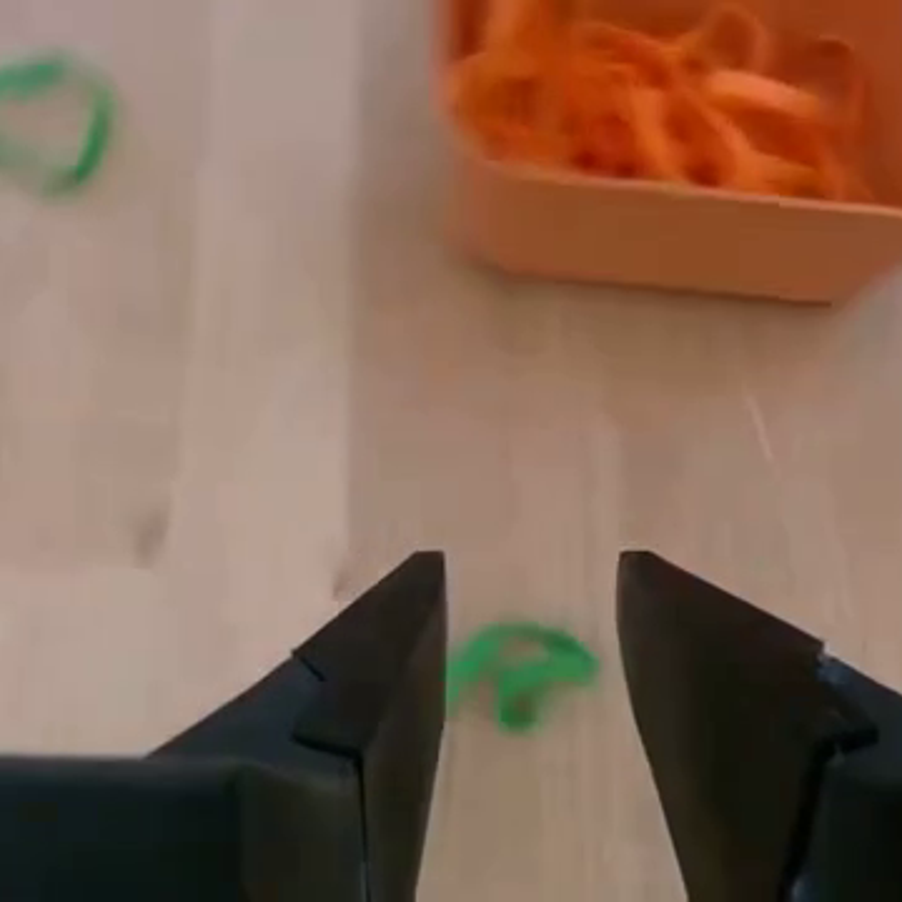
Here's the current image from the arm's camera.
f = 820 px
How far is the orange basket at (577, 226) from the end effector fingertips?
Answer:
Looks like 13 centimeters.
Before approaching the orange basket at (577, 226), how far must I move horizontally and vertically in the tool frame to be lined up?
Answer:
It's 2 centimeters right and 4 centimeters up.
